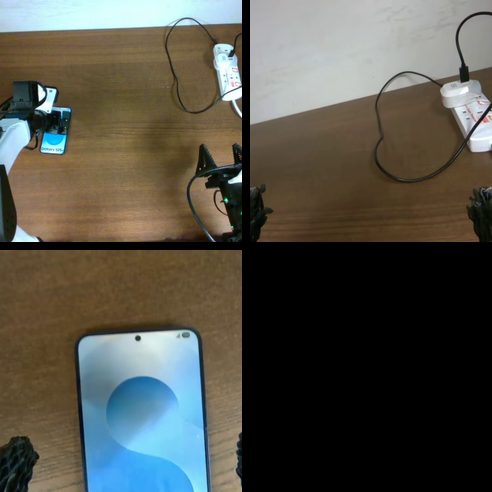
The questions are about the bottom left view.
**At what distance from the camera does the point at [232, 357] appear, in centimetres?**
13 centimetres

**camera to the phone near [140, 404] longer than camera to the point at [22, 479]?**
yes

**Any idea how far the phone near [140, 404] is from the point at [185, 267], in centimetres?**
9 centimetres

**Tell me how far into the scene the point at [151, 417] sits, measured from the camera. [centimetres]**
13 centimetres

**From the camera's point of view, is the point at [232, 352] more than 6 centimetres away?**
yes

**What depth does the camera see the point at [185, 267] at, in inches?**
5 inches

